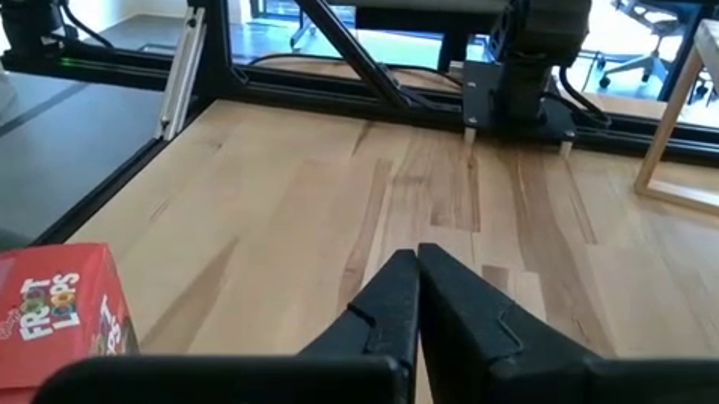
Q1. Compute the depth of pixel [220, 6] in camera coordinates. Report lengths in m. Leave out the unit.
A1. 0.524

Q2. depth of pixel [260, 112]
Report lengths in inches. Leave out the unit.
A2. 22.6

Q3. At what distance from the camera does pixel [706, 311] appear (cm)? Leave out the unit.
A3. 35.5

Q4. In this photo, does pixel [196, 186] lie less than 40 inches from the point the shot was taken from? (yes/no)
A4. yes

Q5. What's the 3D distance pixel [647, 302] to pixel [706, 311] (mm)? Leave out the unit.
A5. 42

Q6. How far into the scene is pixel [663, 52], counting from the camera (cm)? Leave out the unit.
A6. 286.8

